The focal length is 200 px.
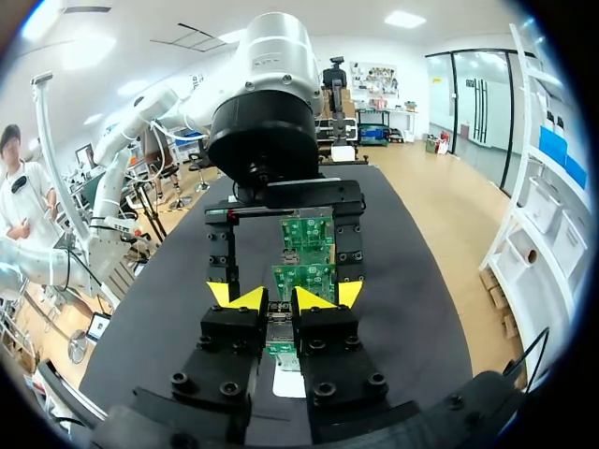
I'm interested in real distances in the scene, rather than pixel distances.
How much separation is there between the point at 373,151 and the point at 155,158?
3.44 m

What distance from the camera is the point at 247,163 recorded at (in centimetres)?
11.4

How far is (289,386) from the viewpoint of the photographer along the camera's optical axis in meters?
0.18

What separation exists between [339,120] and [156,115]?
2.23m

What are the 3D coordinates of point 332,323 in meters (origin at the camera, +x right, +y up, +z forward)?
(0.019, -0.044, 0.073)

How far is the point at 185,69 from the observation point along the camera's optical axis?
3188mm

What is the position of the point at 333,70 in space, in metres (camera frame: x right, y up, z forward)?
(0.522, 1.669, 1.729)

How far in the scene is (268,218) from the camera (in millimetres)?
523

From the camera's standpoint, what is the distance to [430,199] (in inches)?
66.89

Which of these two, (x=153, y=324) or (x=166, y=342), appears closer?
(x=166, y=342)

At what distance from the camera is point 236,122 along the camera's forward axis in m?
0.09

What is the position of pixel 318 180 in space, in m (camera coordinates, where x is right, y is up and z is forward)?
(0.024, 0.030, 0.150)

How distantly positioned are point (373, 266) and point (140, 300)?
496 millimetres

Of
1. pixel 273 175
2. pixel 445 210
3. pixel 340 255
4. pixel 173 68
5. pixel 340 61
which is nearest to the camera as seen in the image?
pixel 273 175

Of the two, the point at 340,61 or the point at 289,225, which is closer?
the point at 289,225

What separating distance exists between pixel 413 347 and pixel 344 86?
7.853 feet

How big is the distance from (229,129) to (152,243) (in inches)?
90.72

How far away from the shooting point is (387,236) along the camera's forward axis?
396 mm

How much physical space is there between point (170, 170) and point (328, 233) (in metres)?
2.72

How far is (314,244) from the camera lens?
26.1 centimetres

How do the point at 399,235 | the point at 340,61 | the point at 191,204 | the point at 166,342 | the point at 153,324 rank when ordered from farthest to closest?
the point at 191,204 → the point at 340,61 → the point at 399,235 → the point at 153,324 → the point at 166,342

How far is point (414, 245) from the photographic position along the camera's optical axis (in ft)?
1.17

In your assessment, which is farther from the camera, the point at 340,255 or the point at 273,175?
the point at 340,255
